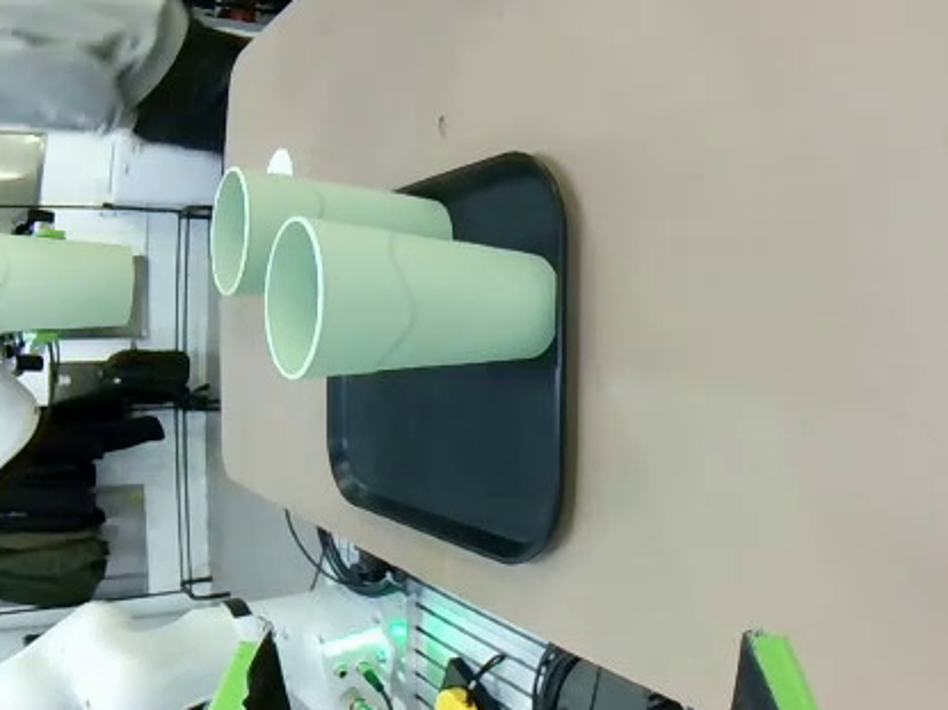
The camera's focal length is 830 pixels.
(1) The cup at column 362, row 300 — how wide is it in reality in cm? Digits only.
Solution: 7.1
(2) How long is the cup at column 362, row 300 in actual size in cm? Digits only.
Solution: 17.0
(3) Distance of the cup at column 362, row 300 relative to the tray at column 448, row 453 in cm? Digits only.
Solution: 22.3
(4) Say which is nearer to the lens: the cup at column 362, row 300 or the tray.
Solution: cup
